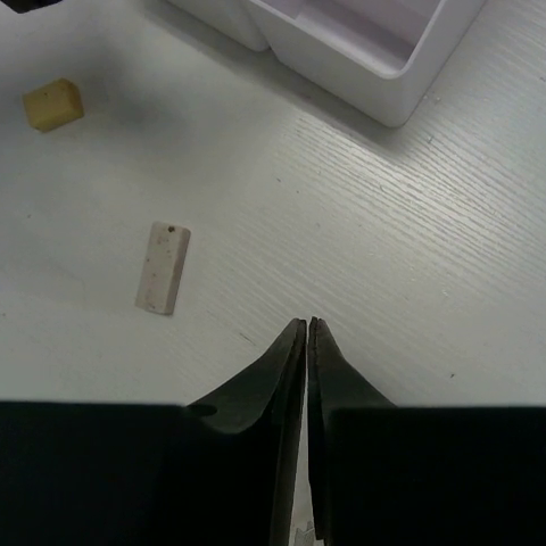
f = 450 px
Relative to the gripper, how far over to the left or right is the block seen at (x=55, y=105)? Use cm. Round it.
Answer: 17 cm to the left
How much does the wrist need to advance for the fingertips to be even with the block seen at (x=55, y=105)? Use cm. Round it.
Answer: Roughly 18 cm
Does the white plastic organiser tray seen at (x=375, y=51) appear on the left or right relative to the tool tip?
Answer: Right
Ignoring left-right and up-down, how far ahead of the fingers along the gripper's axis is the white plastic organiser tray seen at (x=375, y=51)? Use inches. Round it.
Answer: Roughly 7 in
